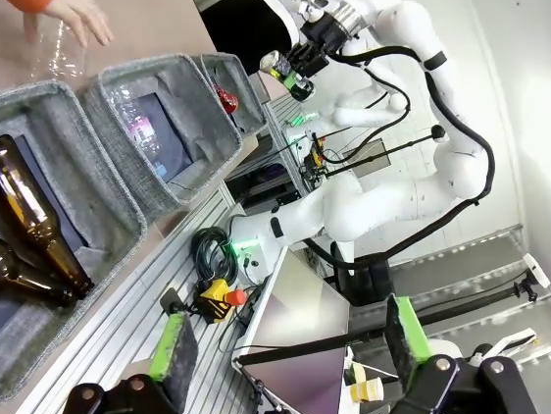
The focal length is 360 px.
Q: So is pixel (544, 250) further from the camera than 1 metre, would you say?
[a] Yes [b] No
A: [a] Yes
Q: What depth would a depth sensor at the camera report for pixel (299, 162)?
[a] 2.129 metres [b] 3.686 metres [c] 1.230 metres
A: [a] 2.129 metres
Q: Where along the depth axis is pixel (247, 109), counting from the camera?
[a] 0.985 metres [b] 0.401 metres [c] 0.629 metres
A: [a] 0.985 metres
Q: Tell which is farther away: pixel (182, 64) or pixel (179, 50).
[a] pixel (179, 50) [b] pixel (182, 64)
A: [a] pixel (179, 50)
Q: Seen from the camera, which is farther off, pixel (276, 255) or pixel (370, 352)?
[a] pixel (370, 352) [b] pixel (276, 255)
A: [a] pixel (370, 352)
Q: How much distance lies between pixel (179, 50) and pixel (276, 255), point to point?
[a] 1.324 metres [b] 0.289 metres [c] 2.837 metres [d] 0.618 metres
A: [d] 0.618 metres
